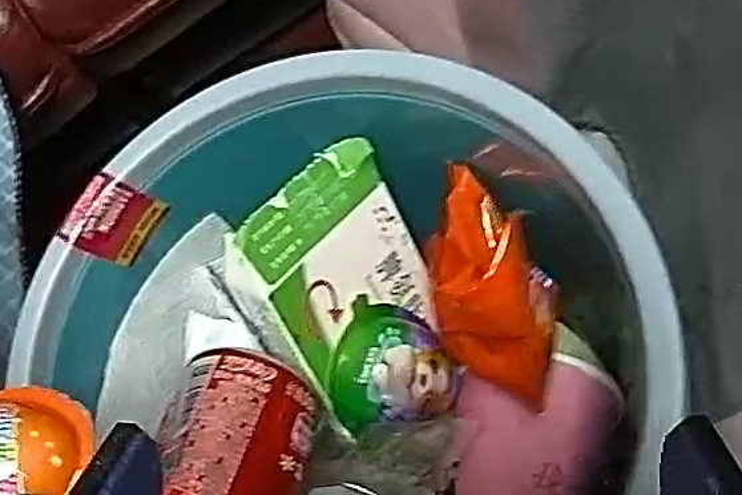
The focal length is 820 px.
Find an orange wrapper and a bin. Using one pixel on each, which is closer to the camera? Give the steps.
Orange wrapper: pixel (487, 286), depth ~ 27.6 cm
Bin: pixel (640, 286), depth ~ 22.6 cm
Comparison: 22.6 < 27.6
Closer: bin
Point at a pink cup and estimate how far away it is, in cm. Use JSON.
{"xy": [533, 473], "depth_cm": 28.7}
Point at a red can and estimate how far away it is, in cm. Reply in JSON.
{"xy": [228, 486], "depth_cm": 24.8}
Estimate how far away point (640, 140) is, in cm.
24.5
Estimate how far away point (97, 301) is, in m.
0.308
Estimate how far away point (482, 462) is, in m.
0.293
